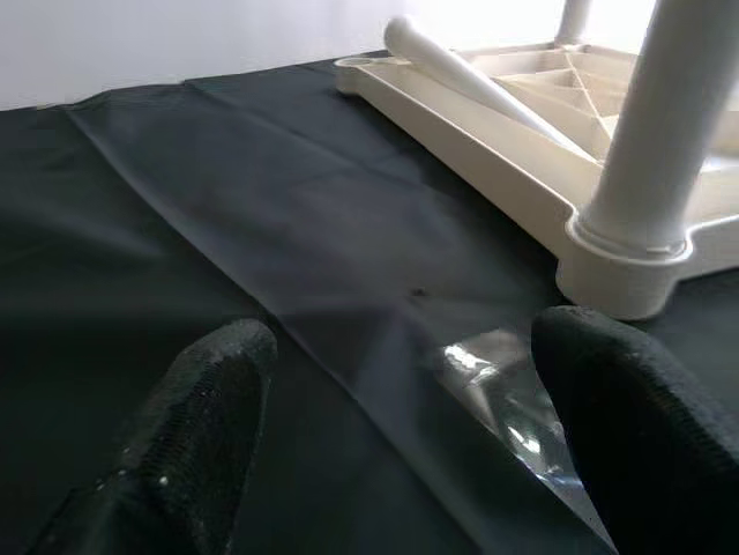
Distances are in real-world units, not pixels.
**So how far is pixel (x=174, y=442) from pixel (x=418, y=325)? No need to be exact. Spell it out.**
seven inches

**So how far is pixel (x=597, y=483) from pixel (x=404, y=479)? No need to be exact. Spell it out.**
four inches

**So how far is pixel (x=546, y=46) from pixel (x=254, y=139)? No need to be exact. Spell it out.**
sixteen inches

